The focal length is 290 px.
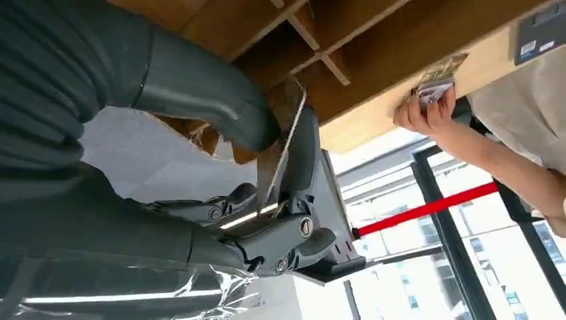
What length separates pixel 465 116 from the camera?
30.45 inches

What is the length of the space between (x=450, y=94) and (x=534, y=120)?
332mm

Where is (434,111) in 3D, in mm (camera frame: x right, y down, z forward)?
(259, -86, 491)

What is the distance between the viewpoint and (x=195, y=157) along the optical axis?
220.5 cm

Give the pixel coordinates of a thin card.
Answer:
(286,149)

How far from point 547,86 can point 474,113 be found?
157 millimetres

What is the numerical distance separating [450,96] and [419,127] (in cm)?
6.8

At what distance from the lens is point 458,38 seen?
137mm

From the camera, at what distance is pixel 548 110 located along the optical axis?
0.615m

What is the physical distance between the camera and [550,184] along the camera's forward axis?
0.596 m

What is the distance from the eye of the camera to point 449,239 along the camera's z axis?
9.036ft

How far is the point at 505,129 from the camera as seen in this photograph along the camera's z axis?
698mm

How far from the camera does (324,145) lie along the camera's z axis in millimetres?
580

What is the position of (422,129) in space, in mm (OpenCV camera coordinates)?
(248, -58, 512)
